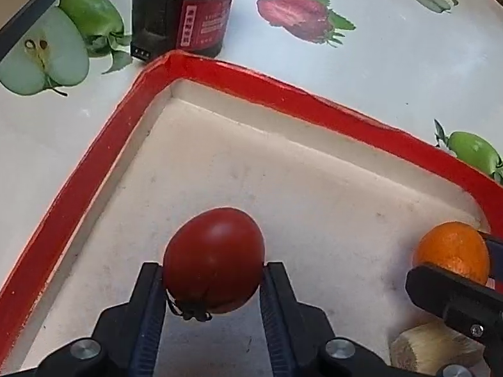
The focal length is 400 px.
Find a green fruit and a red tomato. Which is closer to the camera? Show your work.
Green fruit: pixel (47, 58), depth ≈ 19.2 cm
Red tomato: pixel (215, 257), depth ≈ 10.5 cm
Depths: 10.5 < 19.2
Closer to the camera: red tomato
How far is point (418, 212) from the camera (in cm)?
18.5
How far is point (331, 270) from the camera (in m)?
0.162
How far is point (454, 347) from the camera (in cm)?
12.0
